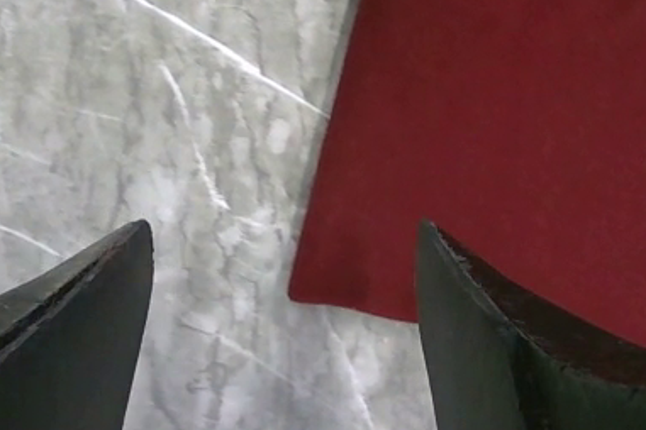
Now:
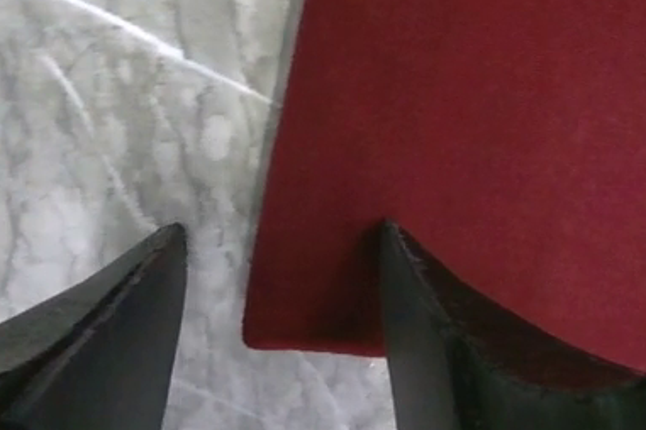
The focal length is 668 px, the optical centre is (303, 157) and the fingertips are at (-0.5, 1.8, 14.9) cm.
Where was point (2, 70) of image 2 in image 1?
[131, 73]
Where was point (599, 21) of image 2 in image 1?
[554, 61]
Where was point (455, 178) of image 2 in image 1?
[454, 178]
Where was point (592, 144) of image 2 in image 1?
[556, 157]
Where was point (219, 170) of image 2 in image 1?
[277, 162]
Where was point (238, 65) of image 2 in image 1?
[298, 82]
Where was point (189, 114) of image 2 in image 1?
[259, 116]
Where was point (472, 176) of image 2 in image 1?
[466, 177]
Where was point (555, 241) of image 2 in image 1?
[532, 233]
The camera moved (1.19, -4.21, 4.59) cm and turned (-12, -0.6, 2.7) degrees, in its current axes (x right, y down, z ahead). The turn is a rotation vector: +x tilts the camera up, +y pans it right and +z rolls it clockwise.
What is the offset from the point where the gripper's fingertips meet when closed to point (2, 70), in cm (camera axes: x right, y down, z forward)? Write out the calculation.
Same point in image 1: (131, 73)
Lens distortion: small
Corrected for the turn = (131, 73) rotated by (12, 0.6, -2.7) degrees = (123, -66)
Disparity in y = -66 - 70 = -136 px
Pixels from centre = -66 - 157 = -223 px
Depth = (focal length * move down - pixels from centre * move ahead) / disparity = (668 * (-4.21) - (-223) * 4.59) / (-136) = (-2812.28 - (-1023.57)) / (-136) = -1788.71 / (-136) = 13.2 cm
Right of the camera = (x - centre x) * depth / focal length = (2 - 303) * 13.2 / 668 = -5.9 cm
Down from the camera = (y - centre y) * depth / focal length = (70 - 157) * 13.2 / 668 = -1.7 cm
From the fingertips = (right, down, depth) - fingertips = (-5.9, -1.7, 13.2) - (-0.5, 1.8, 14.9) = (-5.4, -3.5, -1.7) cm
Between the fingers? no
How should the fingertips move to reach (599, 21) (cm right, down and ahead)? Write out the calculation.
Same point in image 1: (554, 61)
Lens distortion: small
Corrected for the turn = (554, 61) rotated by (12, 0.6, -2.7) degrees = (568, -102)
Disparity in y = -102 - 21 = -123 px
Pixels from centre = -102 - 157 = -259 px
Depth = (focal length * move down - pixels from centre * move ahead) / disparity = (668 * (-4.21) - (-259) * 4.59) / (-123) = (-2812.28 - (-1188.81)) / (-123) = -1623.47 / (-123) = 13.2 cm
Right of the camera = (x - centre x) * depth / focal length = (599 - 303) * 13.2 / 668 = 5.8 cm
Down from the camera = (y - centre y) * depth / focal length = (21 - 157) * 13.2 / 668 = -2.7 cm
From the fingertips = (right, down, depth) - fingertips = (5.8, -2.7, 13.2) - (-0.5, 1.8, 14.9) = (6.3, -4.5, -1.7) cm
Between the fingers? no
